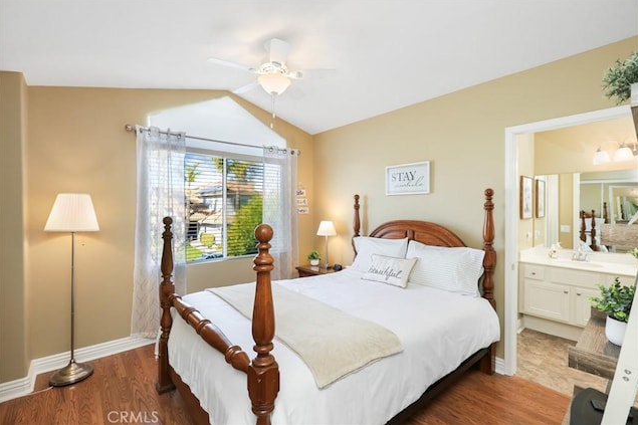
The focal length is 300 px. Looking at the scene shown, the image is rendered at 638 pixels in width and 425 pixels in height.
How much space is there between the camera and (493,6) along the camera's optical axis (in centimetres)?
193

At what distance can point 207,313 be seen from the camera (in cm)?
205

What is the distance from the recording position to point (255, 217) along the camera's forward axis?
4169mm

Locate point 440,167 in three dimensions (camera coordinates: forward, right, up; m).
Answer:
(3.15, 1.27, 0.47)

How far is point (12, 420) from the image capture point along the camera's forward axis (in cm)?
210

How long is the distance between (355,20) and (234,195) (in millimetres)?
2596

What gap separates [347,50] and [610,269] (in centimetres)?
347

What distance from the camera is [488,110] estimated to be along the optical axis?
278 centimetres

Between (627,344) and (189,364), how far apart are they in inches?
79.7

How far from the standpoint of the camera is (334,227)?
4235 mm

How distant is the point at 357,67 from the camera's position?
280cm

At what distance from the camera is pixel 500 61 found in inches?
98.3

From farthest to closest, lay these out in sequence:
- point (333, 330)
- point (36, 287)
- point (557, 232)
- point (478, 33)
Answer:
point (557, 232)
point (36, 287)
point (478, 33)
point (333, 330)

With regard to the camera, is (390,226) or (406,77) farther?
(390,226)

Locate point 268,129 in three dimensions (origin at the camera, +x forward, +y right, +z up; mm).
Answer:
(4173, -699, 1158)

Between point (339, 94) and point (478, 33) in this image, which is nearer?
point (478, 33)

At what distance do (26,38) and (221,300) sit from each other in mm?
2218

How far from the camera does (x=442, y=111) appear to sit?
3112 millimetres

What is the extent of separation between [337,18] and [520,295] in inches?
143

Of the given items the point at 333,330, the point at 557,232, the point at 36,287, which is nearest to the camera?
the point at 333,330

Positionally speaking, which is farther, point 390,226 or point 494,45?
point 390,226

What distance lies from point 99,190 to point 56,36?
1403 mm

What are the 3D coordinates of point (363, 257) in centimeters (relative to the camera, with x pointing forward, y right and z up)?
(344, 50, -52)
